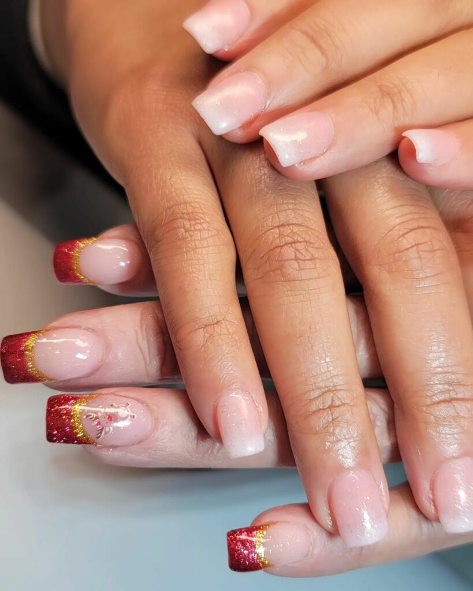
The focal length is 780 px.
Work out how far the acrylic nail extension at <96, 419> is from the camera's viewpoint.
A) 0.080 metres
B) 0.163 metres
B
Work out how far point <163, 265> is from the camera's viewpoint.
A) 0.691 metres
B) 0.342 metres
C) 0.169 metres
C
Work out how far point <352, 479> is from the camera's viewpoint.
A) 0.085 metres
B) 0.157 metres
B
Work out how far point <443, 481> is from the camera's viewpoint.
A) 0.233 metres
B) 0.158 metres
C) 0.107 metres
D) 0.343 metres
B
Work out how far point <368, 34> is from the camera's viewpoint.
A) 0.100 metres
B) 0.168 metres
B
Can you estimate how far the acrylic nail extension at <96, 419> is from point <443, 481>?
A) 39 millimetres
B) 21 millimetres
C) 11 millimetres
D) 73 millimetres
D
